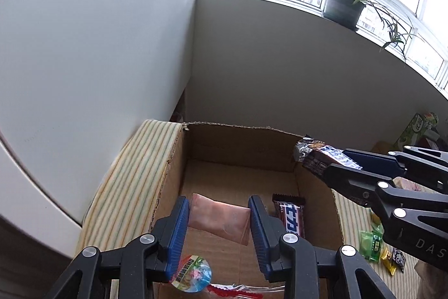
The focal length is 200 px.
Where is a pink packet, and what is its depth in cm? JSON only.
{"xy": [218, 218], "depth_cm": 11.3}
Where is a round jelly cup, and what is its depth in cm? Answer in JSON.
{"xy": [191, 271], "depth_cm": 15.4}
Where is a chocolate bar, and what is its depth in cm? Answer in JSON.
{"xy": [290, 212], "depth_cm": 20.2}
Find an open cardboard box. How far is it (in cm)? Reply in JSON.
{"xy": [170, 171], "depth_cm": 18.7}
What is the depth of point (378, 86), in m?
0.585
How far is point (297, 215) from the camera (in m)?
0.200
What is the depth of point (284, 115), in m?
0.767
